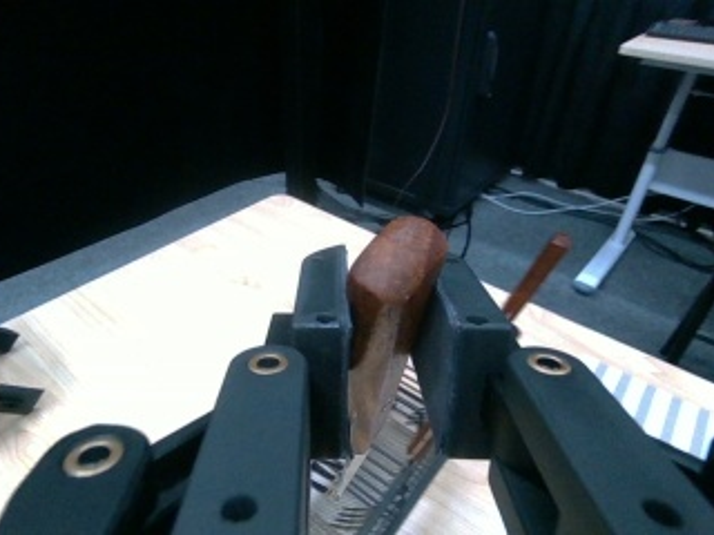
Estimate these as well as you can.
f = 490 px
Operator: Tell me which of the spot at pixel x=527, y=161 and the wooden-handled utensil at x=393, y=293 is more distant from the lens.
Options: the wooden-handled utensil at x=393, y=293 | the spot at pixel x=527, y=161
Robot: the spot at pixel x=527, y=161
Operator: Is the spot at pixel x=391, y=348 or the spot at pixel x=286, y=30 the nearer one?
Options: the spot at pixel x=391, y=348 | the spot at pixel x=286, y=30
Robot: the spot at pixel x=391, y=348
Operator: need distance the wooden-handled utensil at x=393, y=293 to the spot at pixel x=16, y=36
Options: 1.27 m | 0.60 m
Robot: 1.27 m
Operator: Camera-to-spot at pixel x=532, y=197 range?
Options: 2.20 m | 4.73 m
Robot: 2.20 m
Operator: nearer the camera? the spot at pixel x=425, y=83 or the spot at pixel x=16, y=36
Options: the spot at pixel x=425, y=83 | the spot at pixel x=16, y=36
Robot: the spot at pixel x=16, y=36
